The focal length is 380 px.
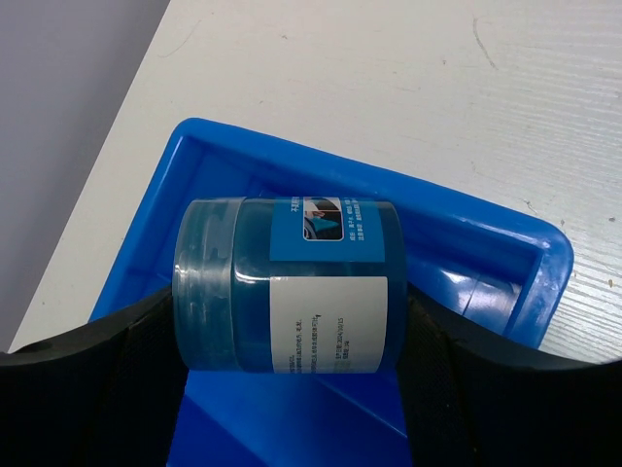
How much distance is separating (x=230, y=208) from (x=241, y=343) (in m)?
0.04

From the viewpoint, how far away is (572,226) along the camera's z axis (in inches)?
7.49

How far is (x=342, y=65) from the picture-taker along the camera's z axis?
275 mm

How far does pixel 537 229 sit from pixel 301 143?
0.613 feet

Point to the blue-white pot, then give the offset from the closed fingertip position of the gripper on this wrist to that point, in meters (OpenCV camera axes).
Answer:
(287, 248), offset (0.000, -0.014, -0.042)

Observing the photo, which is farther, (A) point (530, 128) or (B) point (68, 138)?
(B) point (68, 138)

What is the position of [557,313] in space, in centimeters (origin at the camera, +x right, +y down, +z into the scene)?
(12.1, 3.7, 18.5)

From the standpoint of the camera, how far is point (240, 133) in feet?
0.62

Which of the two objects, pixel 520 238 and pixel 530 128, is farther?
pixel 530 128

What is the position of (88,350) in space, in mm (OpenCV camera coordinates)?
(-41, 20, 69)

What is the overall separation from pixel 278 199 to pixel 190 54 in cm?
30.3

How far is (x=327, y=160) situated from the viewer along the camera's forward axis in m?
0.16

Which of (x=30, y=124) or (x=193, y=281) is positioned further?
(x=30, y=124)

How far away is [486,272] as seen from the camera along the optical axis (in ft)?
0.65

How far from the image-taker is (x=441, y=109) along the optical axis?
9.23 inches

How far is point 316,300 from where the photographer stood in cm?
10.5

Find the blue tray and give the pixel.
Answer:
(505, 257)

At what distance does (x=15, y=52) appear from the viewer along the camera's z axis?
338 millimetres

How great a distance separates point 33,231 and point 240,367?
40.1cm
